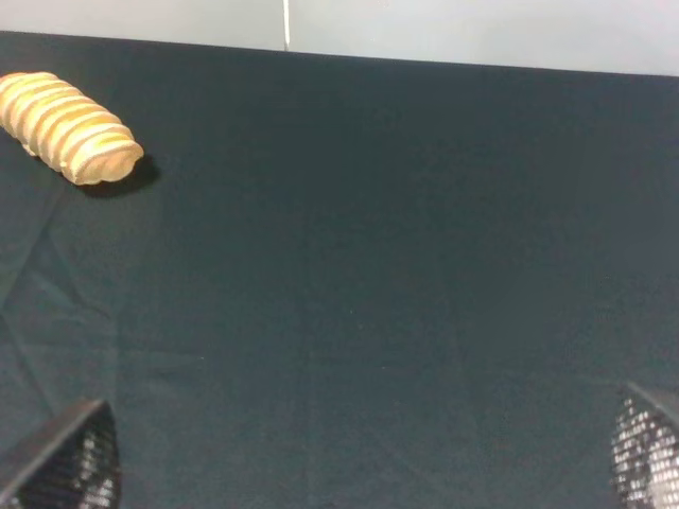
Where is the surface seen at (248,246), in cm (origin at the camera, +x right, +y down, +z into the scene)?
(-6.7, -0.6, 46.3)

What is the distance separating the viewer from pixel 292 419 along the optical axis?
375 millimetres

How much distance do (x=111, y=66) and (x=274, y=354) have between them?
35.4cm

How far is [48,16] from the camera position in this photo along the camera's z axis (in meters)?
0.650

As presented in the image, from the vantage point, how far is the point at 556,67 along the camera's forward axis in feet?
2.174

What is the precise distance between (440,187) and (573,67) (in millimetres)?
252

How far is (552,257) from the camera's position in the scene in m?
0.476

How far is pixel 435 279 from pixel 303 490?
17.4 cm

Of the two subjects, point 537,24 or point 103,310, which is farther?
point 537,24

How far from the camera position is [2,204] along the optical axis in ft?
1.559

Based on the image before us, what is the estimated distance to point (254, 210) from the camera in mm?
488

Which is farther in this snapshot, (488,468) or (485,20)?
(485,20)

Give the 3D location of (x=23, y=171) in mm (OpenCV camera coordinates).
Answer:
(-243, -64, 500)

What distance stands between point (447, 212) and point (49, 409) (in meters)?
0.304

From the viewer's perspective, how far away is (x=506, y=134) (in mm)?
573

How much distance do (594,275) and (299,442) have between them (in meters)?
0.246

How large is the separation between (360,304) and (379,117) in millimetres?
213

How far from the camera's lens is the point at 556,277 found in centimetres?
46.2

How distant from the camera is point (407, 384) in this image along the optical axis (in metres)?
0.396

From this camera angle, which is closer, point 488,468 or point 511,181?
point 488,468

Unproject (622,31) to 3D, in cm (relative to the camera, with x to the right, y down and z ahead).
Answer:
(27.5, -22.0, 64.1)
